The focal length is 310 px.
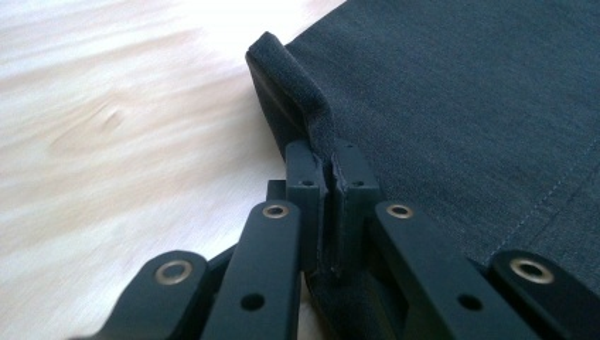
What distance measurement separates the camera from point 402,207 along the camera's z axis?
7.8 cm

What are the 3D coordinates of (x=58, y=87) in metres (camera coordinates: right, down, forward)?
(-0.105, -0.036, 0.132)

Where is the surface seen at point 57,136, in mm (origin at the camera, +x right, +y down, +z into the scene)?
(-97, -13, 122)

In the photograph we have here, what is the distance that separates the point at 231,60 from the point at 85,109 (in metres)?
0.066

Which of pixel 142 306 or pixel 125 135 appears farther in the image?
pixel 125 135

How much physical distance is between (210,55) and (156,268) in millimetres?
113

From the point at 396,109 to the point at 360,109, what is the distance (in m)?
0.016

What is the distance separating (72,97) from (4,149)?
0.031 meters

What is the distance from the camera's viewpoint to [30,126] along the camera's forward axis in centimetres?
12.3

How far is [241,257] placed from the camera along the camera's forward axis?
0.202ft

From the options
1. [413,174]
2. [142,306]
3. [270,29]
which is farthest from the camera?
[270,29]

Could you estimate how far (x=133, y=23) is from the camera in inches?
5.97

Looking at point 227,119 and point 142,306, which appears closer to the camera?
point 142,306

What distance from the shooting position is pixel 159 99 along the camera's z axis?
0.433ft

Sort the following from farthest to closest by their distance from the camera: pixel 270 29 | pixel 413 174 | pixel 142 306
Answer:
pixel 270 29
pixel 413 174
pixel 142 306

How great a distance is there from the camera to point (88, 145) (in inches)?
4.76

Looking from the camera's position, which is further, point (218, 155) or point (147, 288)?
point (218, 155)

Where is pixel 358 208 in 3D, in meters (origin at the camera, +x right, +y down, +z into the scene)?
(0.016, 0.011, 0.084)

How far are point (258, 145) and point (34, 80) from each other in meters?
0.104

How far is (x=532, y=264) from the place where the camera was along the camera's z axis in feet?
0.200

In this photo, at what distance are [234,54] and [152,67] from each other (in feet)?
0.124

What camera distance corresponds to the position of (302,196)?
0.083 metres

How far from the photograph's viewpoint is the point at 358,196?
83 millimetres
